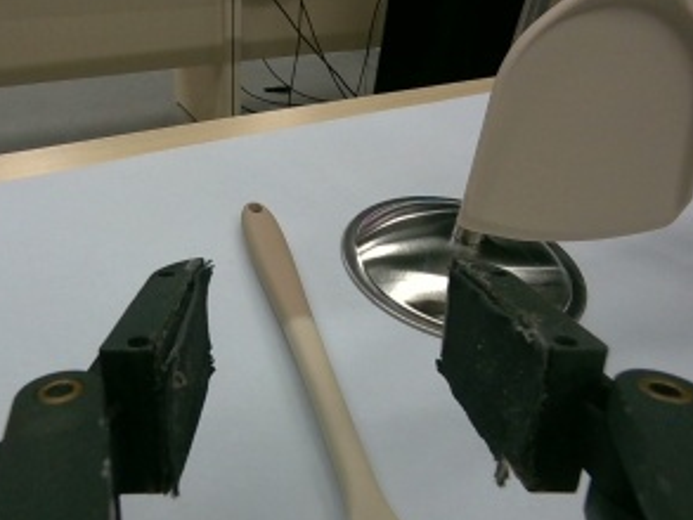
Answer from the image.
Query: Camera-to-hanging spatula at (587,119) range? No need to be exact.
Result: 21 cm.
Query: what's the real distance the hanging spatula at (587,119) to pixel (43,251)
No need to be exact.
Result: 29 cm.
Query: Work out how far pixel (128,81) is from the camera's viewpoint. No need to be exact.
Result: 217 cm.
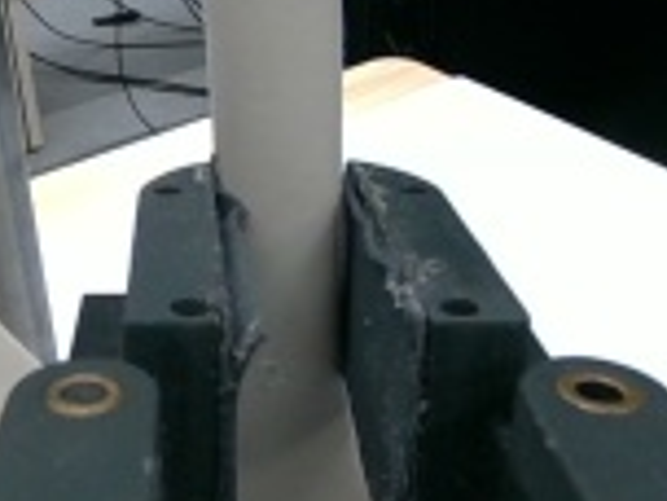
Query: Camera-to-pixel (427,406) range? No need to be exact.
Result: 8 cm.
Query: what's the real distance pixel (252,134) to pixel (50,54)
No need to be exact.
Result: 209 cm.
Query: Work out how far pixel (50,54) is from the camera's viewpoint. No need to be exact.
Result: 204 cm.
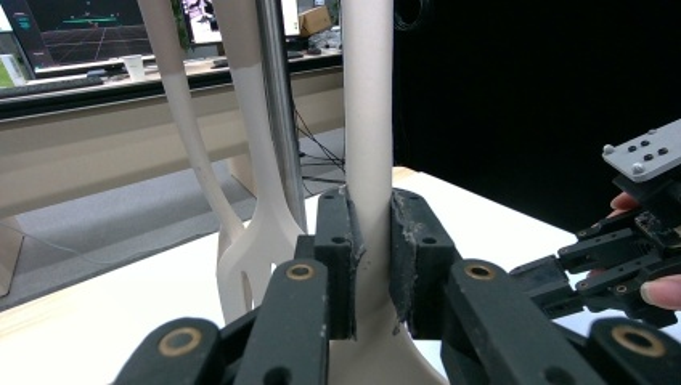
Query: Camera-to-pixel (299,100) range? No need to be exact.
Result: 172 cm.
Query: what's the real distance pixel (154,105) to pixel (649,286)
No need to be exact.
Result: 156 cm.
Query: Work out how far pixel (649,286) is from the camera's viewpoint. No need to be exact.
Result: 22 cm.
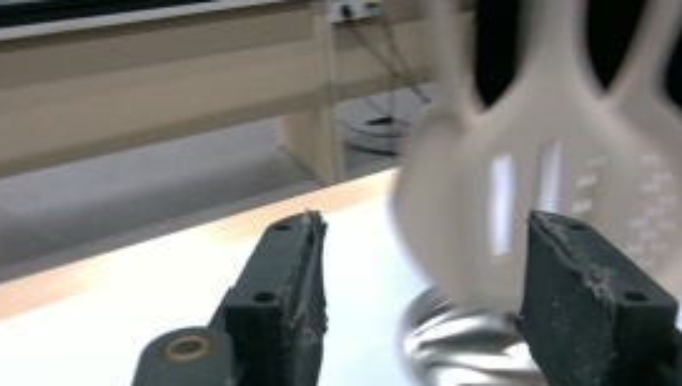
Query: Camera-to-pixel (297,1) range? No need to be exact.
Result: 158 cm.
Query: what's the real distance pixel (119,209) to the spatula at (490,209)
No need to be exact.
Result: 185 cm.
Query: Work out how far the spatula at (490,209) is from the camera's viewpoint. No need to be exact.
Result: 24 cm.
